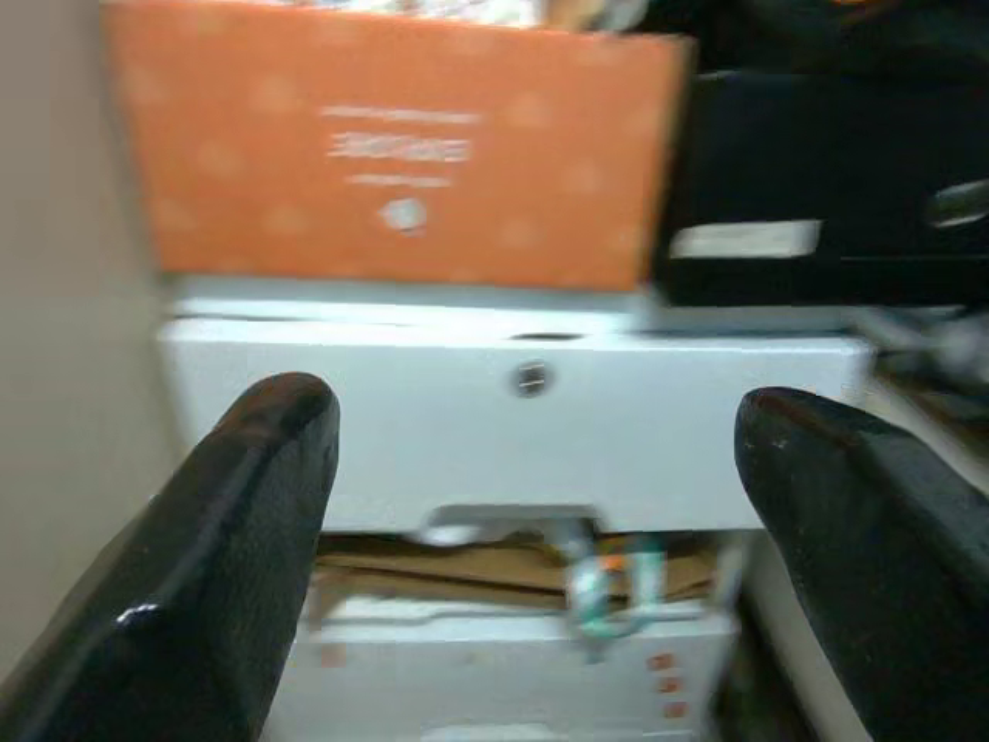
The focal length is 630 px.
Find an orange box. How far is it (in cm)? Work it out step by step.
Position in the image: (314, 142)
Endpoints: (131, 133), (670, 156)
Span in the image = sqrt((670 - 131)^2 + (156 - 133)^2) = 539 px
Physical span: about 27.3 cm
Distance from the camera = focal length * physical span / span in the image = 630 * 27.3 / 539 = 31.9 cm
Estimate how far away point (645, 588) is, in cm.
50.2
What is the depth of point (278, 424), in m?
0.08
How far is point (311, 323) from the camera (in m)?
0.36
